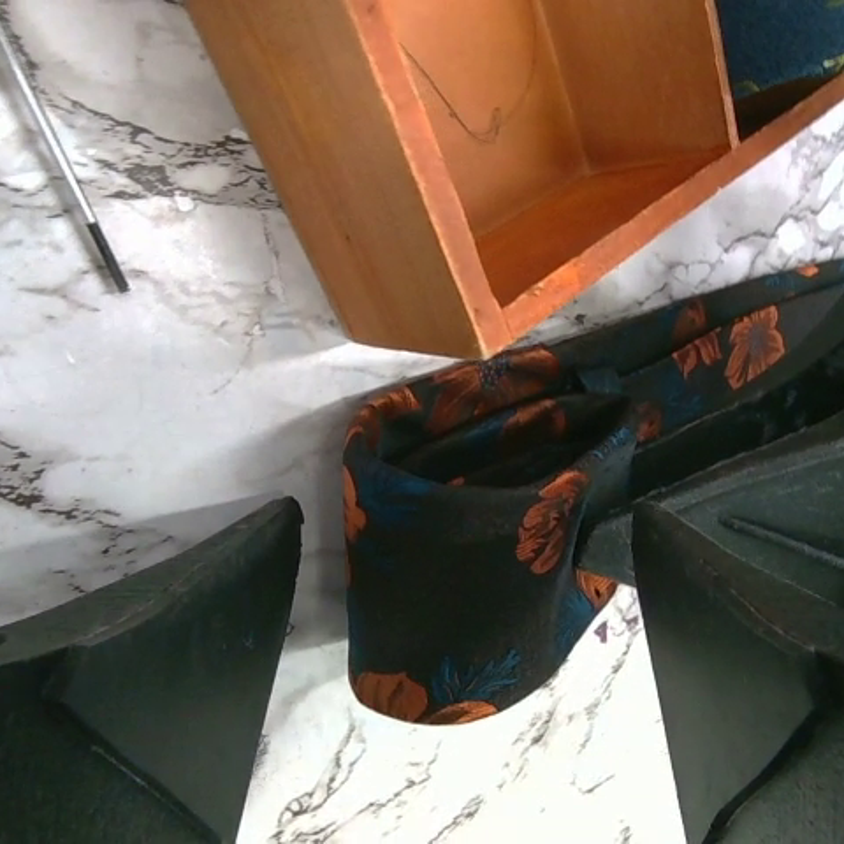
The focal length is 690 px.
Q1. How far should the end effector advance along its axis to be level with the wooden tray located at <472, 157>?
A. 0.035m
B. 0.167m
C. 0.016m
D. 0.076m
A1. D

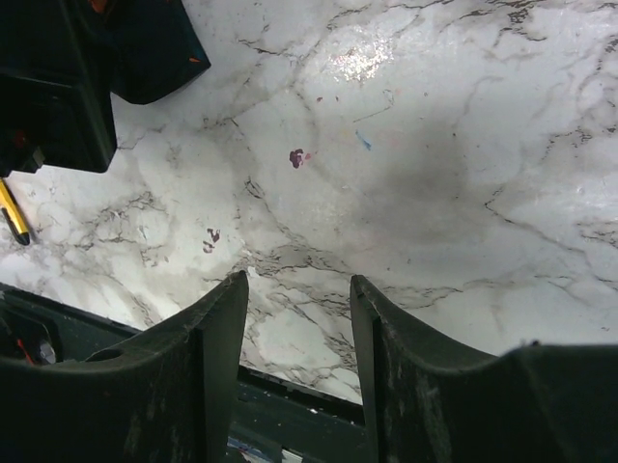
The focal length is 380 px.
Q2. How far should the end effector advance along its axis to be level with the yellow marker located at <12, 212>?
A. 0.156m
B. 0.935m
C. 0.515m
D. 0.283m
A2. A

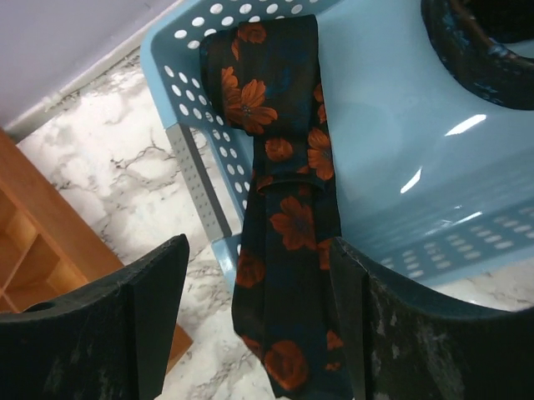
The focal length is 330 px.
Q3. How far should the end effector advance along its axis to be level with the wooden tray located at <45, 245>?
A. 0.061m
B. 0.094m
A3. B

